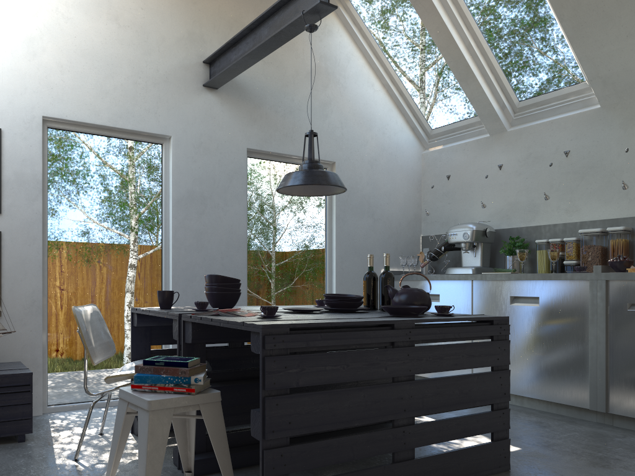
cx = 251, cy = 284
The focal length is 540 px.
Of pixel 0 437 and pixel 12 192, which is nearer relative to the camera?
pixel 0 437

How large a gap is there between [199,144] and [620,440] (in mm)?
3598

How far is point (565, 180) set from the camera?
176 inches

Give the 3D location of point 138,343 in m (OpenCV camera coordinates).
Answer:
(-0.71, 0.37, 3.42)

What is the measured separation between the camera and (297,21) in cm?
336

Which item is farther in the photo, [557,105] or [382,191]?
[382,191]

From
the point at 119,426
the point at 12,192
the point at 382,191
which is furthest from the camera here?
the point at 382,191

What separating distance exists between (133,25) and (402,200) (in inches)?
121

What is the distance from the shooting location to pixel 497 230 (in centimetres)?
500

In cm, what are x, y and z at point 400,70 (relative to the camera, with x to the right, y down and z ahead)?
(151, -211, 536)

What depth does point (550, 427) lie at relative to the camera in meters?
3.66

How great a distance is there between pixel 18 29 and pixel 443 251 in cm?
398

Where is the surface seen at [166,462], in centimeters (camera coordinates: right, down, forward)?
(-45, 94, 286)

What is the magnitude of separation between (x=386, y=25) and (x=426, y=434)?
4.08 m

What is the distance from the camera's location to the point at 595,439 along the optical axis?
338 centimetres

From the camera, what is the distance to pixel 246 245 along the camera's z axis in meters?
4.69

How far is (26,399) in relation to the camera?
3206 millimetres

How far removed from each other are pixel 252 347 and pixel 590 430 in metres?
2.77

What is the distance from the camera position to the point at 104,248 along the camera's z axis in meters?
4.16

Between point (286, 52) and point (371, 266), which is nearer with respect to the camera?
point (371, 266)

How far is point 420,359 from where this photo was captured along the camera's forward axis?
8.08ft

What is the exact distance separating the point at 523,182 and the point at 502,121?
588 millimetres

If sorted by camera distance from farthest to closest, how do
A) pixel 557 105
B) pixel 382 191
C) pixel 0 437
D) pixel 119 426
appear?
pixel 382 191
pixel 557 105
pixel 0 437
pixel 119 426
